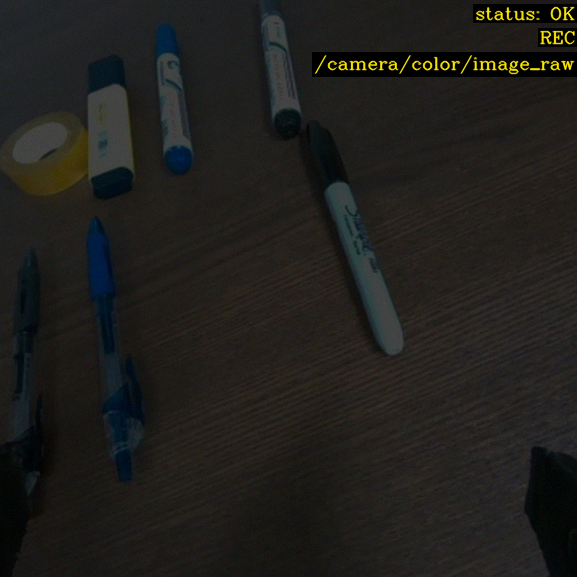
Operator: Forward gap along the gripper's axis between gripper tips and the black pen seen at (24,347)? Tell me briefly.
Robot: Looks like 141 mm.
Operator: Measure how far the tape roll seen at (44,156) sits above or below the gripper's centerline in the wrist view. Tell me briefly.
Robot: Looks like 14 mm up.
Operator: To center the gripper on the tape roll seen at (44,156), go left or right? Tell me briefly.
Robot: Easy: left.
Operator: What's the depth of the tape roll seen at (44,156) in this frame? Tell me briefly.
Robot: About 310 mm.
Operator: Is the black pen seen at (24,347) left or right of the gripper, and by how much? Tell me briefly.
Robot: Best guess: 124 mm left.
